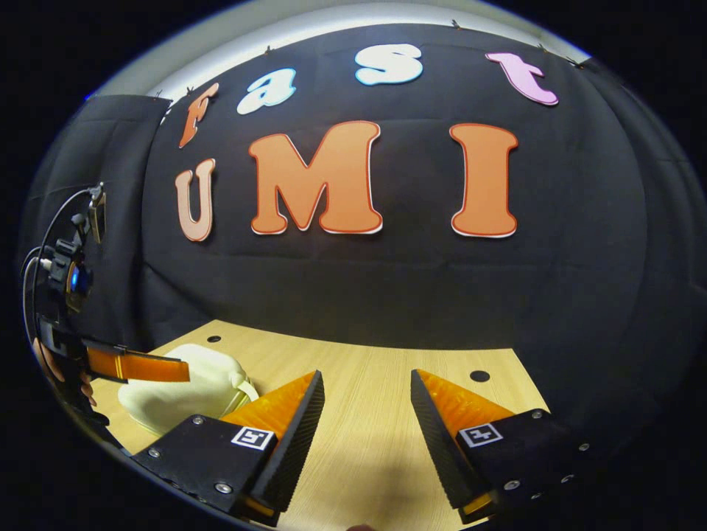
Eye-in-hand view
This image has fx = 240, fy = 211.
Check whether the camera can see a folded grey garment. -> No
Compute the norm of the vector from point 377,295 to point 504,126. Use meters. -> 0.58
